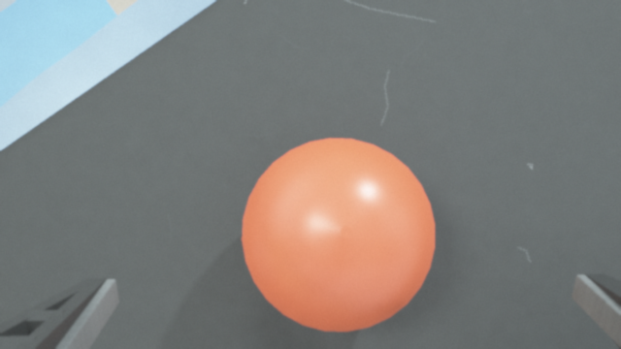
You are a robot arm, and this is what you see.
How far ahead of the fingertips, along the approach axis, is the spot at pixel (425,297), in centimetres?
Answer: Approx. 5.4 centimetres.
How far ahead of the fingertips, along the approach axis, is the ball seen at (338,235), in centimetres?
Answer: Approx. 1.3 centimetres.
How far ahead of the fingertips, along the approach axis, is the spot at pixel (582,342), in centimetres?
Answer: Approx. 4.6 centimetres.
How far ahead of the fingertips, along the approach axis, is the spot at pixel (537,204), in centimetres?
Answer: Approx. 6.8 centimetres.
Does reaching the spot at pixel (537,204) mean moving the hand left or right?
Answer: That's right.
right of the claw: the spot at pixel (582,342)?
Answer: Yes
